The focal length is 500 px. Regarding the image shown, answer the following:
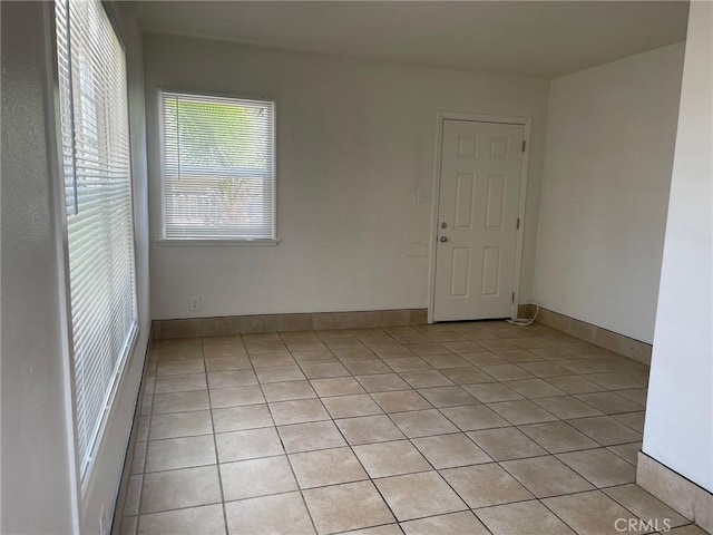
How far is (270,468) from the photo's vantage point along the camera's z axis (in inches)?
93.0

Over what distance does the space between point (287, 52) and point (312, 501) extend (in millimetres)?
3613

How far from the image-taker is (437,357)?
409 centimetres

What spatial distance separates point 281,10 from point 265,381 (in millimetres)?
2495

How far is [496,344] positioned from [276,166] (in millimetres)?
2501

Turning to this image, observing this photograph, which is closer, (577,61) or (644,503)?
(644,503)

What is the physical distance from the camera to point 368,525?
6.49 feet

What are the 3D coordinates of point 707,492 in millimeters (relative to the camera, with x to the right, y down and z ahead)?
(1412, 902, 2018)

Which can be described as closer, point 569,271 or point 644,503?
point 644,503

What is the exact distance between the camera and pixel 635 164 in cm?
414

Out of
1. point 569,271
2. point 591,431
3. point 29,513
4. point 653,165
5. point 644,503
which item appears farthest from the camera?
point 569,271

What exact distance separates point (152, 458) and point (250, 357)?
1544 millimetres

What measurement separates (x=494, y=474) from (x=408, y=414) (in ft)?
2.35

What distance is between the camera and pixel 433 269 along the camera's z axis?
5.05 m

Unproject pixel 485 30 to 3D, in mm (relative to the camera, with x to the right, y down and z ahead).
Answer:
(926, -1703, 3613)

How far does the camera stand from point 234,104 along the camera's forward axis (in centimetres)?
425

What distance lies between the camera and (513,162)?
510 centimetres

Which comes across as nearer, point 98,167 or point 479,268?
point 98,167

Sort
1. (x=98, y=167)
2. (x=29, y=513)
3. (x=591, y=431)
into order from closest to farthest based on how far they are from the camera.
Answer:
(x=29, y=513) → (x=98, y=167) → (x=591, y=431)

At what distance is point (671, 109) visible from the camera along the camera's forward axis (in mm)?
3812

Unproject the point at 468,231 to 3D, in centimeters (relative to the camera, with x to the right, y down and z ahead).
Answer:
(114, -37, 509)

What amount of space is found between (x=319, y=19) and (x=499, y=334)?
10.4 feet

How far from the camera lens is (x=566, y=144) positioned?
489cm
